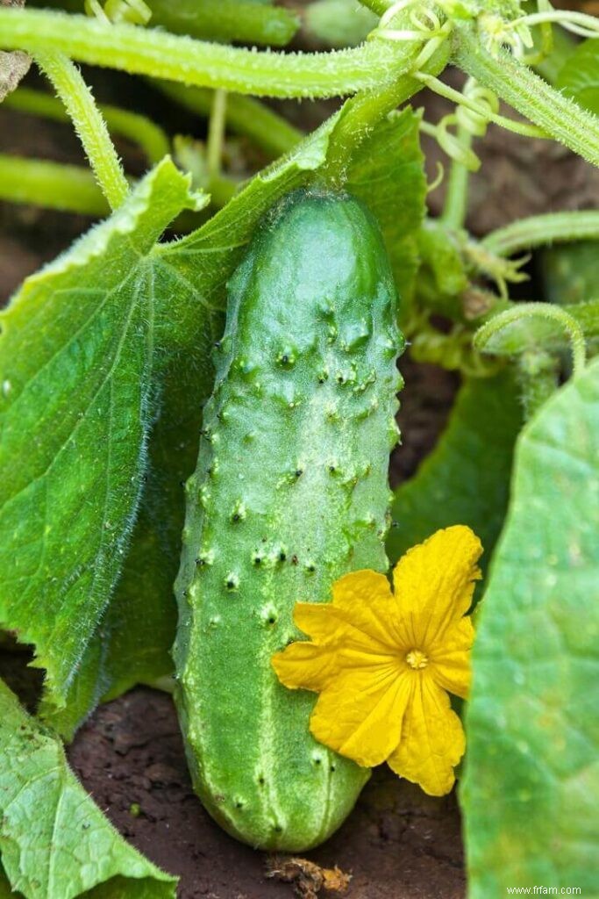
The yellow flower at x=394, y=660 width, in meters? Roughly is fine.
0.04 meters
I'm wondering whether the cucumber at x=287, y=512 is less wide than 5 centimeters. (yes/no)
yes
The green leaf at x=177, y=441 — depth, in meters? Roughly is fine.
0.34 meters
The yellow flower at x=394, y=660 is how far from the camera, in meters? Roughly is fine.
0.32 meters
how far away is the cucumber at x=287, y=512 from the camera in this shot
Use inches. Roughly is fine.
12 inches
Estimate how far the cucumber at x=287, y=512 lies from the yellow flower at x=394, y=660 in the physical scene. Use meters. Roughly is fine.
0.03 meters
